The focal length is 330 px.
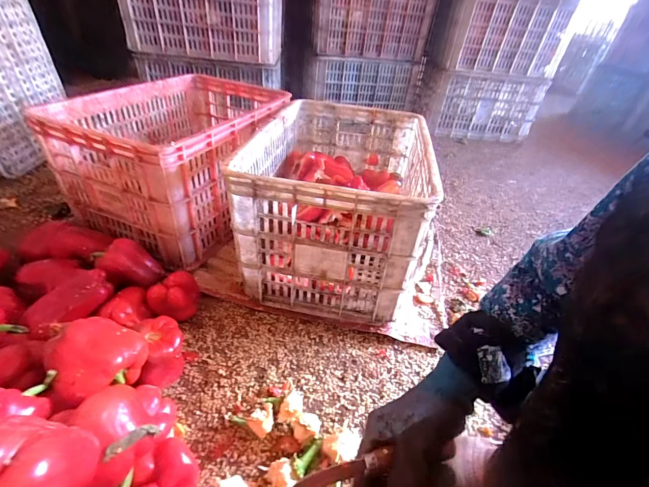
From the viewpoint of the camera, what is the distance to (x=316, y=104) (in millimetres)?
899

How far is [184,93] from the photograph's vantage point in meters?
1.00

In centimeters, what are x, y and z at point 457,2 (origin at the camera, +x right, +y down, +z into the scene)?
(56.0, -101.5, 137.6)

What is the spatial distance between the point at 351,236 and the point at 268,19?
911mm

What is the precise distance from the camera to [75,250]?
0.66 m

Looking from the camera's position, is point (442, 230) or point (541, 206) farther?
point (541, 206)

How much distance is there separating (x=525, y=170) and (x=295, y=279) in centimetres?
128.2

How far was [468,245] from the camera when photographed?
92.5 centimetres

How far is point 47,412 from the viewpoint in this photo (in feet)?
1.18

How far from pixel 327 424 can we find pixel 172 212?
1.546 ft

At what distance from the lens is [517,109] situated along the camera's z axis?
1563 millimetres

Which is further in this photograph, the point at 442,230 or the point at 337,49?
the point at 337,49

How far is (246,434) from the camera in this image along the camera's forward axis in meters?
0.49

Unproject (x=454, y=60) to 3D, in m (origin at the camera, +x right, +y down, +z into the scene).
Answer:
(0.589, -0.830, 1.483)

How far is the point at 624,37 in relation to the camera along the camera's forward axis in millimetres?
1968

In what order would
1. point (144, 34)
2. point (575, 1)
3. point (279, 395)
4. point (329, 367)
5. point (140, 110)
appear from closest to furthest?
point (279, 395), point (329, 367), point (140, 110), point (144, 34), point (575, 1)

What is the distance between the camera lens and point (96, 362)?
0.40m

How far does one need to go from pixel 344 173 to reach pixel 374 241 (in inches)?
12.50

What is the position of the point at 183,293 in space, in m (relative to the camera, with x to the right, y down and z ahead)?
(-0.265, 0.094, 0.612)

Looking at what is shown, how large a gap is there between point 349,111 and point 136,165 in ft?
1.84

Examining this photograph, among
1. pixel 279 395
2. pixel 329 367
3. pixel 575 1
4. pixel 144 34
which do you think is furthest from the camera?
pixel 575 1

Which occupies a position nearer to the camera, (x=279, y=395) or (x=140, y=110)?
(x=279, y=395)

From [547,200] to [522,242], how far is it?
1.276 feet
